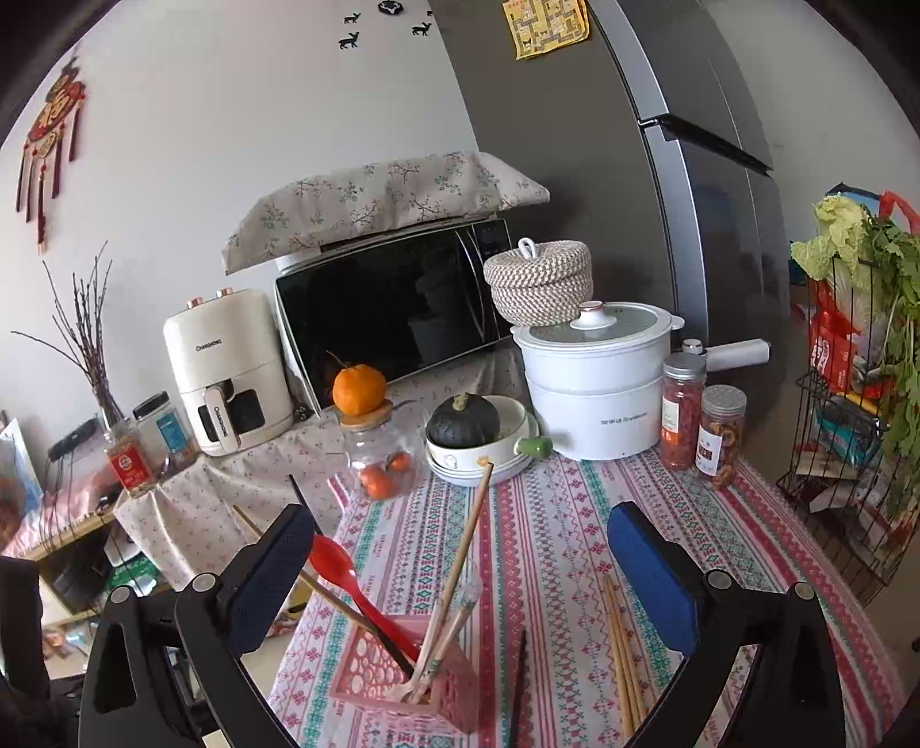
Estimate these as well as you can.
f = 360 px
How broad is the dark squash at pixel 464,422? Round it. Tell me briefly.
Probably around 0.10 m.
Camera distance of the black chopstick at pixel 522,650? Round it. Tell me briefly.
Approximately 0.25 m.
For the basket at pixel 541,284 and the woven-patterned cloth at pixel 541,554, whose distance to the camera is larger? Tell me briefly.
That's the basket.
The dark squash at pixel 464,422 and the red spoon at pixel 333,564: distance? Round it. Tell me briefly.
The distance is about 0.29 m.
